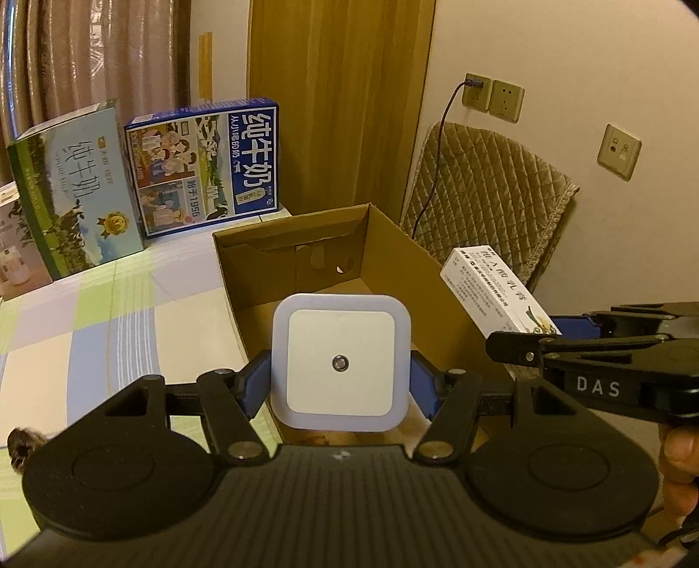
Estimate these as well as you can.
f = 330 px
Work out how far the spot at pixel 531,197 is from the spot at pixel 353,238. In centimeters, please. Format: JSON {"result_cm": 42.4}
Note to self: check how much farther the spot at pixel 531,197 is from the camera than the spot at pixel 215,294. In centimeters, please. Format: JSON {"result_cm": 13.0}
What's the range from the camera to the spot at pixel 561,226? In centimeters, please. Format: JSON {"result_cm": 59.0}
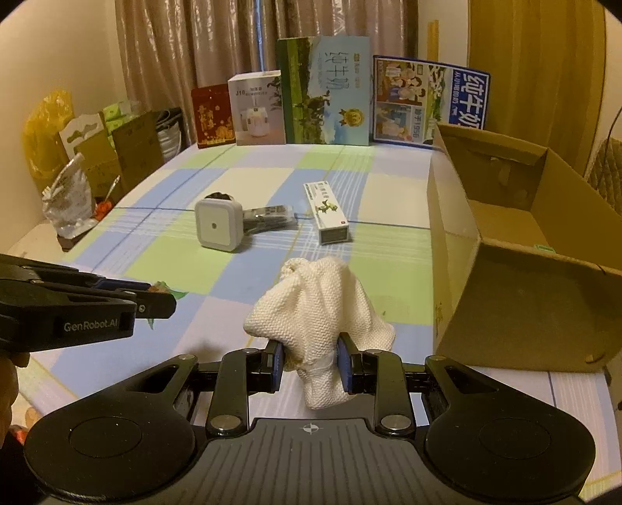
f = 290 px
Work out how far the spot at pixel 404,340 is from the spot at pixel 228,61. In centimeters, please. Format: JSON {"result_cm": 169.8}
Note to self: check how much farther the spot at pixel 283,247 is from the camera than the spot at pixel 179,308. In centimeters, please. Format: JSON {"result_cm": 7.5}
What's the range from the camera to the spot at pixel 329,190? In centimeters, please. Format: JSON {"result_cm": 42.2}
